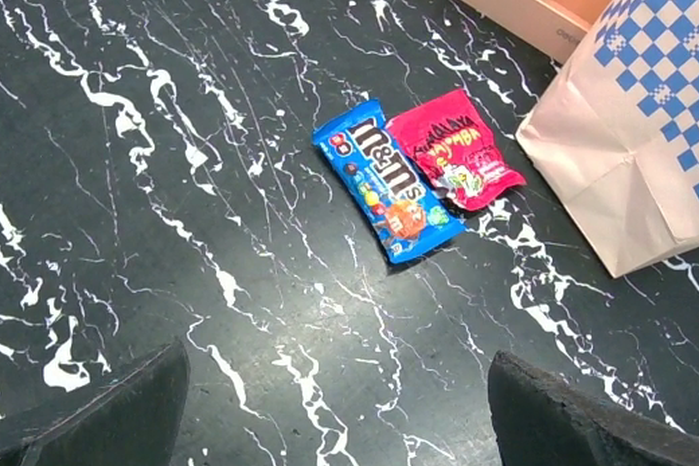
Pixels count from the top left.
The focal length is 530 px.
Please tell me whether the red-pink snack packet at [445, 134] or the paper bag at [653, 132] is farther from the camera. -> The red-pink snack packet.
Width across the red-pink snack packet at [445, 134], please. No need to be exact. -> ~102 millimeters.
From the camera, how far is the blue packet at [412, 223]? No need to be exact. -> ~408 millimeters.
